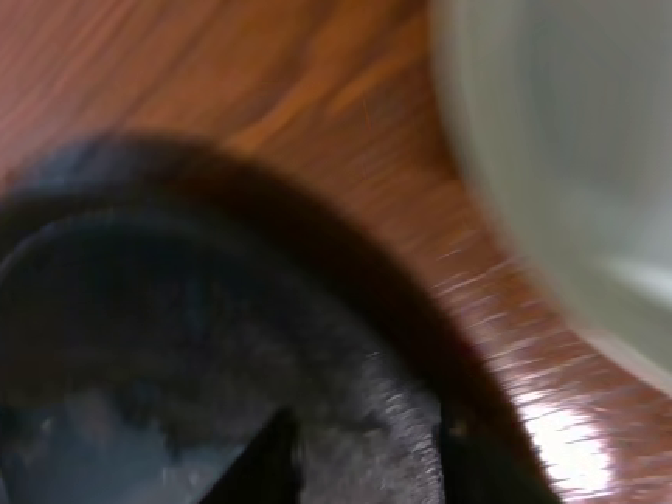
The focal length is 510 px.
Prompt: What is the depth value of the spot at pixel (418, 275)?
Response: roughly 16 centimetres

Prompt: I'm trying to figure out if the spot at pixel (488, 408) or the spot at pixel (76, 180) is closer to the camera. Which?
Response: the spot at pixel (488, 408)

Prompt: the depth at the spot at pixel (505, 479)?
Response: roughly 6 centimetres

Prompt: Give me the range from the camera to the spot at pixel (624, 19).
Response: roughly 12 centimetres

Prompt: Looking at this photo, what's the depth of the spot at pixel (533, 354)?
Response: roughly 15 centimetres

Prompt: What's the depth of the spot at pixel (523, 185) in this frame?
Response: roughly 13 centimetres

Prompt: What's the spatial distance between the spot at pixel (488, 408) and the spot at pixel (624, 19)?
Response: roughly 11 centimetres

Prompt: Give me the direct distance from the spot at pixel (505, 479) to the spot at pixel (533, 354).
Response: roughly 9 centimetres

